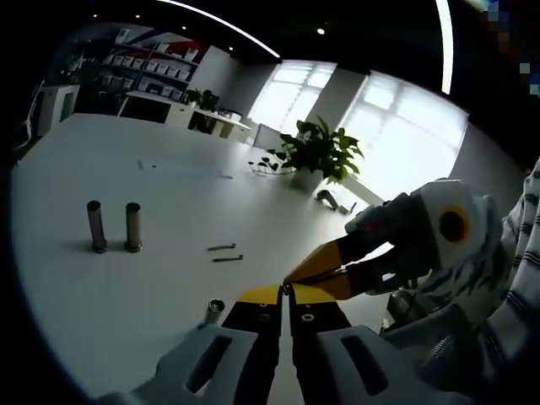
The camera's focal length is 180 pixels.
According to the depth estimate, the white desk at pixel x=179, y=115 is 212 cm from the camera.
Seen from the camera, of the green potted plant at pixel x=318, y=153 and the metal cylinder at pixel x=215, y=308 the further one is the green potted plant.
